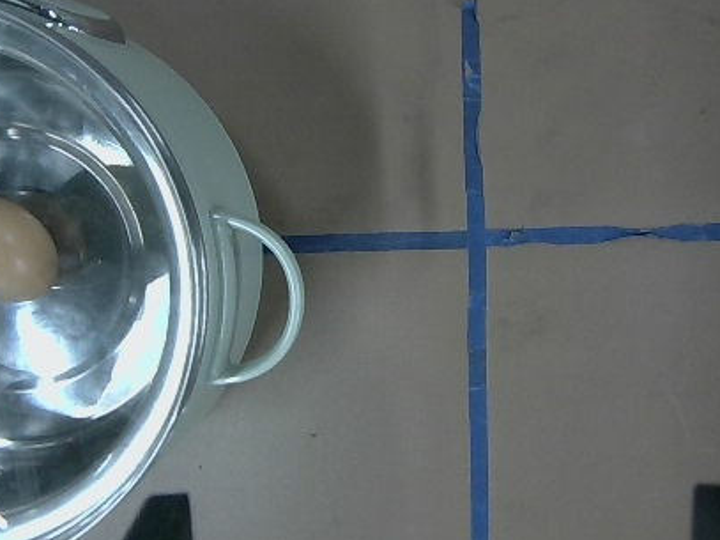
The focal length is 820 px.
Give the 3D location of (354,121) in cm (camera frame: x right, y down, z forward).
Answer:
(-0.3, -8.1, 44.0)

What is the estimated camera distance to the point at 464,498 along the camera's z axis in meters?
0.47

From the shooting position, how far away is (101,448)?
35.9cm

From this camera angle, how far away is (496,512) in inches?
18.55

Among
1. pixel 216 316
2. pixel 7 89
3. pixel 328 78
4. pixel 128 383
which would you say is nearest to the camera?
pixel 216 316

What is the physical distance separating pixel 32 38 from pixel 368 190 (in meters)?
0.19

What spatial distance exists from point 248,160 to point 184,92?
2.89 inches

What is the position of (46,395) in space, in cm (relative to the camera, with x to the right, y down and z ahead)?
(-15.5, 6.2, 41.6)

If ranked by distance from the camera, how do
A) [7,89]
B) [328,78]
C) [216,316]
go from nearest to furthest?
[216,316], [7,89], [328,78]

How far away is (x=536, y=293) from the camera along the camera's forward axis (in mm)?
450

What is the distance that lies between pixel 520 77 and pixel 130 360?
0.816 feet

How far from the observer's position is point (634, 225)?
1.449 ft

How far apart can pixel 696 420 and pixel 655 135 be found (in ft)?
0.53

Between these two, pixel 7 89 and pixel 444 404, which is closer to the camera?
pixel 7 89

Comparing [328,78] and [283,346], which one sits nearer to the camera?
[283,346]

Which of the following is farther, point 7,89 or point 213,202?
point 7,89

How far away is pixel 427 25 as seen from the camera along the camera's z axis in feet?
1.41

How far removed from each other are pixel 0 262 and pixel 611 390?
0.32 m

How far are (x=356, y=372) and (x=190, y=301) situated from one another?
154 mm

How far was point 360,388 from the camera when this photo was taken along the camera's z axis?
1.522 ft

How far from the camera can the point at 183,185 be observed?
31.9cm

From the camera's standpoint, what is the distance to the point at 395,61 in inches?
17.08

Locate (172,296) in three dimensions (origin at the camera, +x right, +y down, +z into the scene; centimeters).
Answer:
(-7.6, 1.1, 33.7)
